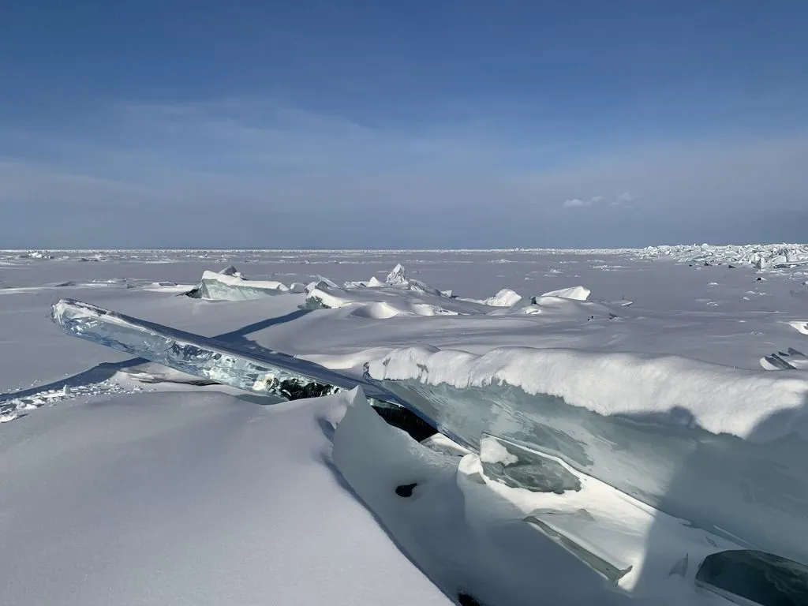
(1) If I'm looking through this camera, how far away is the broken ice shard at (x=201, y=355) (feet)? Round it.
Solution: roughly 12ft
